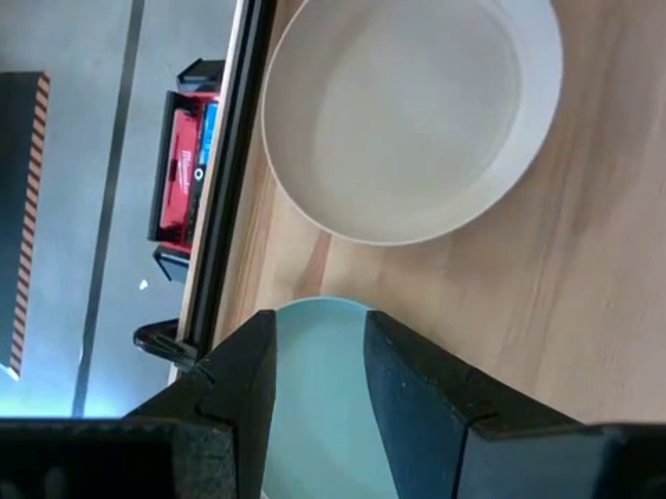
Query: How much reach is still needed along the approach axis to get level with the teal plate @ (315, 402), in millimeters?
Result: 199
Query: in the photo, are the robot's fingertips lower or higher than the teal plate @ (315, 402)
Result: higher
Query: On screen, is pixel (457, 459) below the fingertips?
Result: yes
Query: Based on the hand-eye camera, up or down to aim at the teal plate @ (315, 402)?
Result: down
